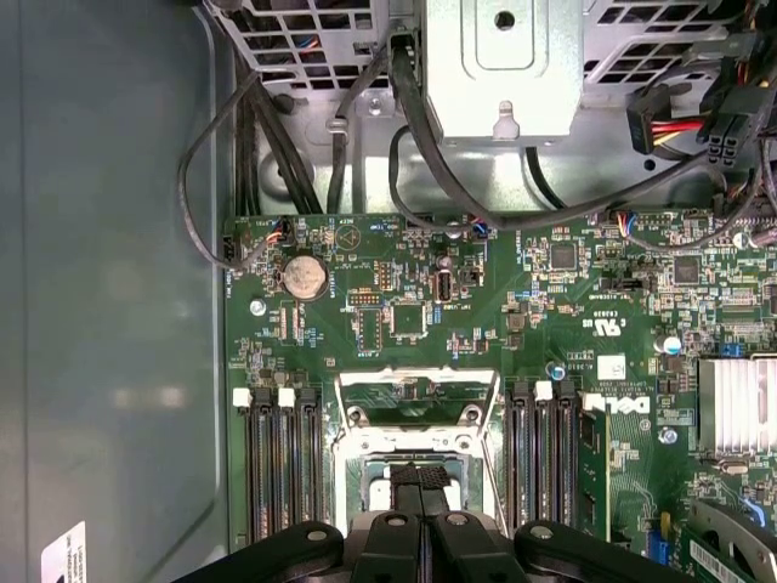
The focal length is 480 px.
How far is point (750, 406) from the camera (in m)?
0.21
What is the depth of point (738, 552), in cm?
17.6
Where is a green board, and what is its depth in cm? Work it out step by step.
Position in the image: (571, 298)
Edges: (227, 380), (697, 386)
Apparent span = √((697 − 227)² + (386 − 380)²) = 470 px
Actual span ≈ 22.5 cm
Distance = focal length × actual span ÷ apparent span = 480 × 22.5 ÷ 470 = 23.0 cm
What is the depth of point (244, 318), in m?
0.23
